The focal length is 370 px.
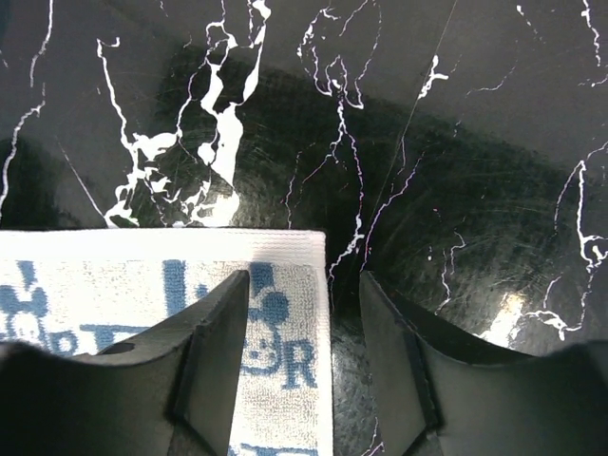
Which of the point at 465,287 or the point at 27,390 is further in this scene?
the point at 465,287

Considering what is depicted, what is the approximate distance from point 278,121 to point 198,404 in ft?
0.349

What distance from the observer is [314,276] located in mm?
154

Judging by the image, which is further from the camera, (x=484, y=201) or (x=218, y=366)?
(x=484, y=201)

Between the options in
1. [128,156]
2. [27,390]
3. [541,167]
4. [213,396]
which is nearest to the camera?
[27,390]

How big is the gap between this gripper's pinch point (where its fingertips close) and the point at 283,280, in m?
0.010

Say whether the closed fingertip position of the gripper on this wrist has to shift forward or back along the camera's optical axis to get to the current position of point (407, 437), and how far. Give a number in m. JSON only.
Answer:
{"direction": "back", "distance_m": 0.070}

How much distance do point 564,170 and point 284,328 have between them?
0.125 meters

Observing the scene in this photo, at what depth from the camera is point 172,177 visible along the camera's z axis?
0.157 meters

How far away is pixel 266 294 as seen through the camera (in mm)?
156

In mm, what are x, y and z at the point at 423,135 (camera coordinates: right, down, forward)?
(44, -37, 140)

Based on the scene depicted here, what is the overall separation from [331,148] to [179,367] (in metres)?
0.102

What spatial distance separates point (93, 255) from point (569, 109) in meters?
0.199

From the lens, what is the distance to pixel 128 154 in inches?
6.22

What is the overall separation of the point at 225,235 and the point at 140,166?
0.155ft

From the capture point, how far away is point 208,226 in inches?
6.24

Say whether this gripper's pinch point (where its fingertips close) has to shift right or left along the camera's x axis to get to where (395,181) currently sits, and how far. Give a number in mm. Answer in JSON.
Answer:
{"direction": "right", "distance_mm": 36}

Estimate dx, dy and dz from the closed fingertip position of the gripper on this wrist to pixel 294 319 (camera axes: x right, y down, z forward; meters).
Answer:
(-0.004, 0.018, 0.010)

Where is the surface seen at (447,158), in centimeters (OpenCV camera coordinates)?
(5.3, -2.8, 14.1)

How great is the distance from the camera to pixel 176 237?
159mm

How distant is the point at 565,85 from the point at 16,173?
0.229m

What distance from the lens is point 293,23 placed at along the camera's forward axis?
0.140 meters

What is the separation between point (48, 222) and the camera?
0.555ft

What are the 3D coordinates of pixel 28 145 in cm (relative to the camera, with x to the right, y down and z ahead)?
(-12.4, -3.8, 16.4)

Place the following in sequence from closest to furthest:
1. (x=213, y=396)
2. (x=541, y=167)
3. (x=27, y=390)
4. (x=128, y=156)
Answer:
(x=27, y=390) → (x=213, y=396) → (x=541, y=167) → (x=128, y=156)

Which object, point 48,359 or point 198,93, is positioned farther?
point 198,93

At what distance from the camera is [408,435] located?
0.078 m
